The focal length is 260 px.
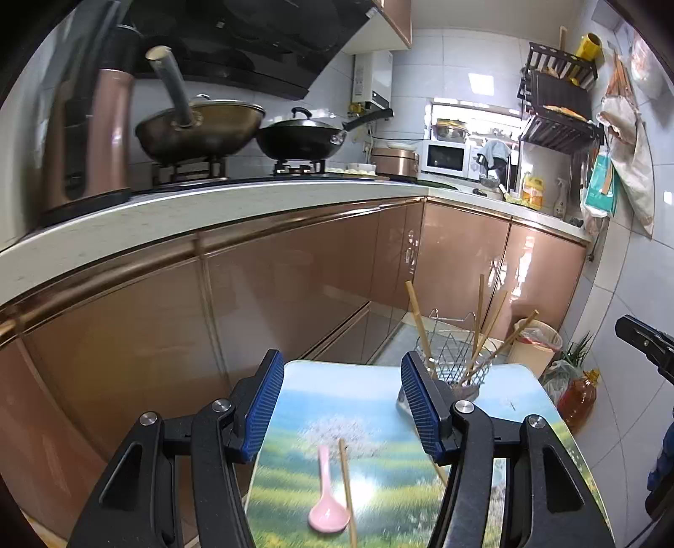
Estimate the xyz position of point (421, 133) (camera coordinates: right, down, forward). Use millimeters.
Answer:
(554, -1071, 1522)

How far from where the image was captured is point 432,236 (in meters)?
1.242

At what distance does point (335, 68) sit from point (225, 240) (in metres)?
1.420

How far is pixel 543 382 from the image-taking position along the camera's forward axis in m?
0.911

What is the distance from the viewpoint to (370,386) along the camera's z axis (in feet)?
1.529

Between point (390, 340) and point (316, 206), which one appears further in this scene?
point (390, 340)

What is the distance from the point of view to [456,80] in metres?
1.243

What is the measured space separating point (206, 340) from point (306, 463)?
22.8 centimetres

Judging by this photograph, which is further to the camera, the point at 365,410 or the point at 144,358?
the point at 365,410

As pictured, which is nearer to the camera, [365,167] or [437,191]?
[437,191]

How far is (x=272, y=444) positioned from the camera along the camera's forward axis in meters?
0.332

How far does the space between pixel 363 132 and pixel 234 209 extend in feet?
5.203

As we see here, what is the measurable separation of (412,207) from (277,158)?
1.919 ft

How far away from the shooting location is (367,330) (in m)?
0.927

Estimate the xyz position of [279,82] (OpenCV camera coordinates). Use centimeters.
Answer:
(-25.1, -82.0, 78.2)

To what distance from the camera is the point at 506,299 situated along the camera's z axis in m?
1.132

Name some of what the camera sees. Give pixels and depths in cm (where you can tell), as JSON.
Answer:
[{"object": "wire utensil holder", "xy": [453, 364]}, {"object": "small picture-print table", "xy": [379, 426], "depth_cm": 38.1}, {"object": "pink spoon", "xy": [326, 506], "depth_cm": 23.8}, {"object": "chopstick", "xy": [347, 491], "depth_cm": 27.1}, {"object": "white counter", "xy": [210, 210], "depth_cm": 27.4}]

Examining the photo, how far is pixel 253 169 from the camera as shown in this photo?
3.013 ft
